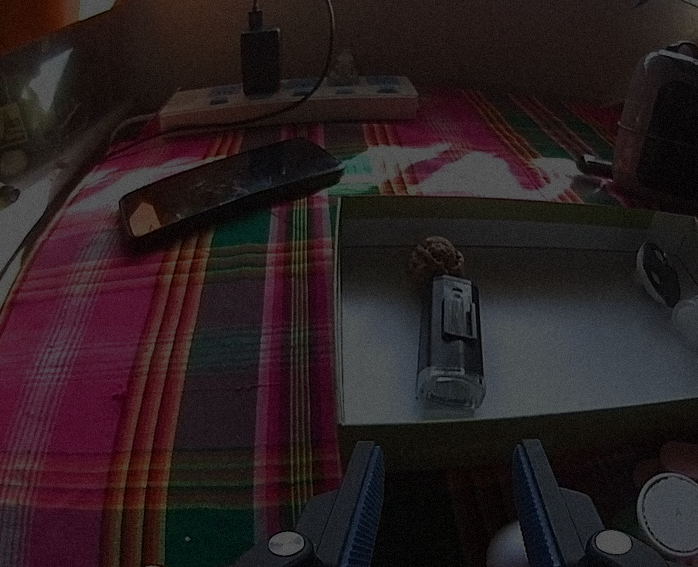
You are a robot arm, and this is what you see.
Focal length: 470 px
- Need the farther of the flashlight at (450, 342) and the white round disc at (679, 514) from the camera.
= flashlight
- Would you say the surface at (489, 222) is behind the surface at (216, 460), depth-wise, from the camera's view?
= yes
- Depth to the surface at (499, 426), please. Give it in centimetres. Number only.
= 14.6
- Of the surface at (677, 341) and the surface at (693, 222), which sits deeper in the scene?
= surface at (693, 222)
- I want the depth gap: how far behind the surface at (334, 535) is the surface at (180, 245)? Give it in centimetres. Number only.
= 20.4
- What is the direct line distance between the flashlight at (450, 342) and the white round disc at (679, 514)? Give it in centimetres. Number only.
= 11.3
